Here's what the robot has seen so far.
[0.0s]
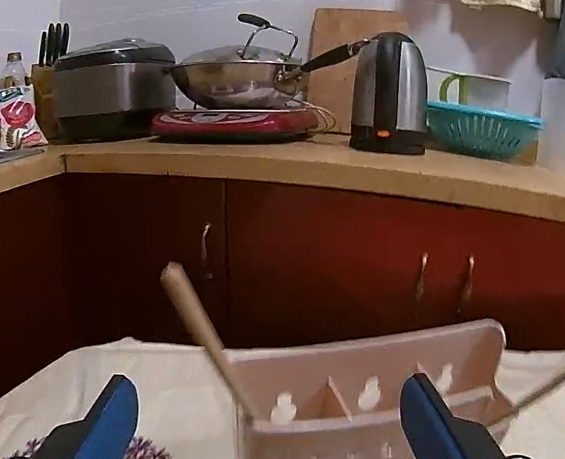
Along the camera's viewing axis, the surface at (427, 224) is 61.5 cm out.
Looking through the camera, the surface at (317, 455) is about 18.9 cm away.
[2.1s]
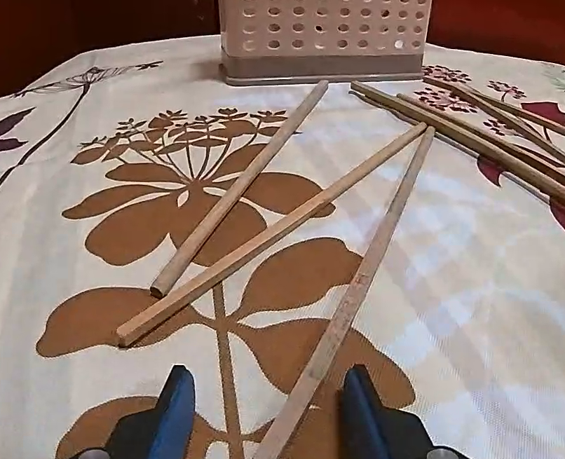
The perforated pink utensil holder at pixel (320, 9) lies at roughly 31.1 cm from the camera.
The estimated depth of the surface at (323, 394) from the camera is 12.4 cm.
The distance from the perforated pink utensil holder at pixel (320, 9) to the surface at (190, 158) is 17.4 cm.
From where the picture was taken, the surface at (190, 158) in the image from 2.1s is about 23.8 cm away.
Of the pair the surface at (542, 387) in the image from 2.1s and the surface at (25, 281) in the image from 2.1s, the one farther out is the surface at (25, 281) in the image from 2.1s.
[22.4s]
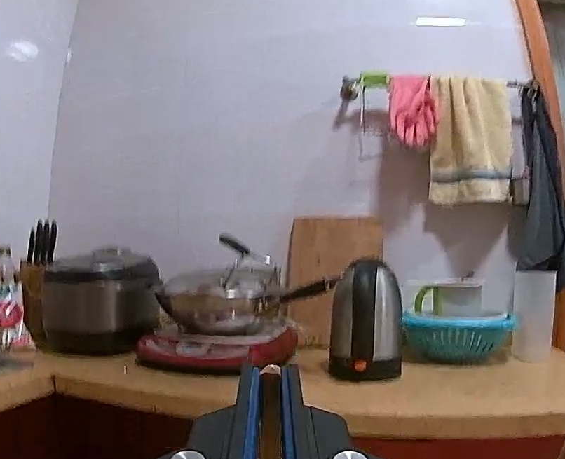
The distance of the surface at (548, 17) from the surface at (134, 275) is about 172.5 cm.
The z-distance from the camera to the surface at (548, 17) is 132.0 cm.
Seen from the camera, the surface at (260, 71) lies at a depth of 132.0 cm.
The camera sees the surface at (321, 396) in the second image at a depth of 12.4 cm.
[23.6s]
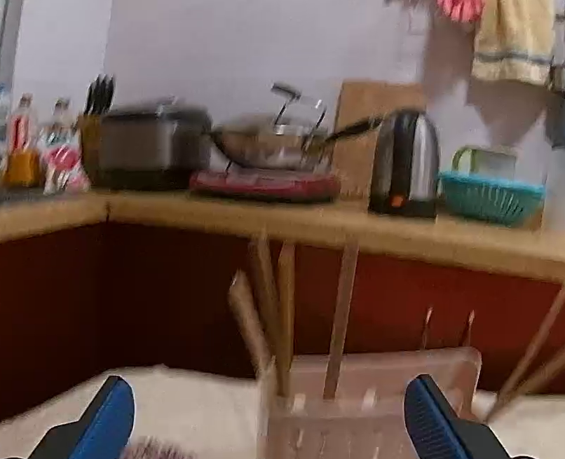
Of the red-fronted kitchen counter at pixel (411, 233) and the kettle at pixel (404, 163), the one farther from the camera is the kettle.
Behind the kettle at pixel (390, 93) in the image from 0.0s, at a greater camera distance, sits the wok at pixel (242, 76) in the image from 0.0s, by 12.4 cm.
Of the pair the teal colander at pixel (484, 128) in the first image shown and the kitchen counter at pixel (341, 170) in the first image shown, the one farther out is the teal colander.
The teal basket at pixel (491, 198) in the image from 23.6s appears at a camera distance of 89.4 cm.
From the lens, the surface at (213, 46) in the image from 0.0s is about 120.6 cm away.
